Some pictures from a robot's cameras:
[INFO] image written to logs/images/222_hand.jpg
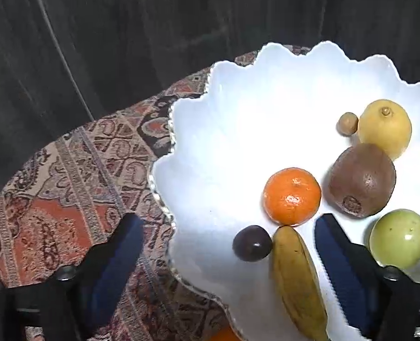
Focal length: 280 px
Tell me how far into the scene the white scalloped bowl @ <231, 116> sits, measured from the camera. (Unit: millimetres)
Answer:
250
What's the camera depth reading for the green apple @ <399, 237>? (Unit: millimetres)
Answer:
162
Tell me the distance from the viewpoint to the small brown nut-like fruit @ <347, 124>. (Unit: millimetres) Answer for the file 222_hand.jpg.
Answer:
252
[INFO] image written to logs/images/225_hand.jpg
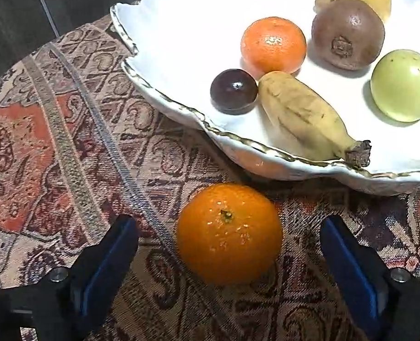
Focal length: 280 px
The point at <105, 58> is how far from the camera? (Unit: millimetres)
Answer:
227
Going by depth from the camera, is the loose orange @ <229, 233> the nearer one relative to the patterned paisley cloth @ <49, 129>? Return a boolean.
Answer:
True
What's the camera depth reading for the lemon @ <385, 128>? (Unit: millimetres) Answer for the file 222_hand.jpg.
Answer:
201
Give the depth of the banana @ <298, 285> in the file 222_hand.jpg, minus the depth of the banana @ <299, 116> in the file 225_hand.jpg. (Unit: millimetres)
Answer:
43
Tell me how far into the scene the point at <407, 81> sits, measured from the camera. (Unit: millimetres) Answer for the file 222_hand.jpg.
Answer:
353
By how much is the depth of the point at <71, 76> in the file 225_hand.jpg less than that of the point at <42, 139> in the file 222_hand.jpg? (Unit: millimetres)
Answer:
125
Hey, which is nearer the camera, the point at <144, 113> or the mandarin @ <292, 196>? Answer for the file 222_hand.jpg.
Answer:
mandarin @ <292, 196>
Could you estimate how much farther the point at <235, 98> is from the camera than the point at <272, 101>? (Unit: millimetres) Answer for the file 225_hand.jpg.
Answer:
24
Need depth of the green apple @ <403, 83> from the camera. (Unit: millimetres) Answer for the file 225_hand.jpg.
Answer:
133
